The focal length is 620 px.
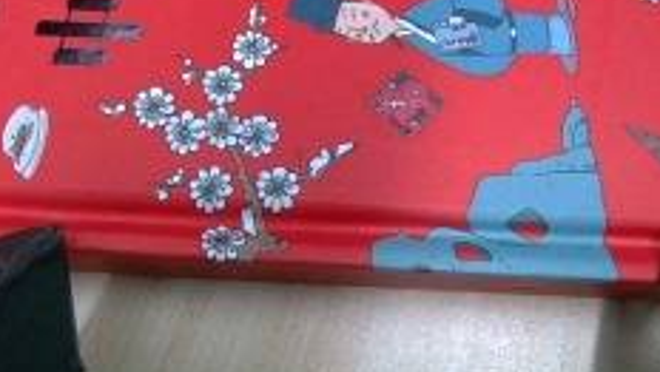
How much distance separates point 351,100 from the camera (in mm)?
94

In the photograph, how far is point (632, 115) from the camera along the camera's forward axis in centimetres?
9.5

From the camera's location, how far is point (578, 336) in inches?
3.82

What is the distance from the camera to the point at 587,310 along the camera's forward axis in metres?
0.10

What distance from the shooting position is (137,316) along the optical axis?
3.80 inches

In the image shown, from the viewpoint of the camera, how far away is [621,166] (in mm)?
91

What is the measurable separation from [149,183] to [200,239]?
1.1cm

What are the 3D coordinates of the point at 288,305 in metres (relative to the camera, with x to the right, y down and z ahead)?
(-0.007, 0.019, 0.098)

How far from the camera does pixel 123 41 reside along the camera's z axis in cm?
9.6

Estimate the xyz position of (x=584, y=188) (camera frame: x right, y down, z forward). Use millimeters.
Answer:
(36, 0, 89)

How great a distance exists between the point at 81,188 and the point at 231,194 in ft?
0.07

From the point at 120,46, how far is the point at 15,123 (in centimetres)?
1.9

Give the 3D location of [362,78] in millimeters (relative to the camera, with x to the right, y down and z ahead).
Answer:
(5, -17, 96)

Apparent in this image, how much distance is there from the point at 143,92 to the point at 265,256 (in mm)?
32

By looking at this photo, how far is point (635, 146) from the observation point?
0.09m

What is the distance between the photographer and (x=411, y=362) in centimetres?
9.5

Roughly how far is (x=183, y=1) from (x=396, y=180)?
45 millimetres
